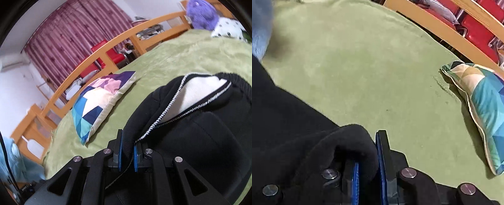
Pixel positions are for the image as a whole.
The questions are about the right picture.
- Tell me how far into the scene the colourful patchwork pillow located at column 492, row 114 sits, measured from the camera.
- 39.6 cm
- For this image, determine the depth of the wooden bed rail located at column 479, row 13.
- 62.1 cm
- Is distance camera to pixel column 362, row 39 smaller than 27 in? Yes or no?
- Yes
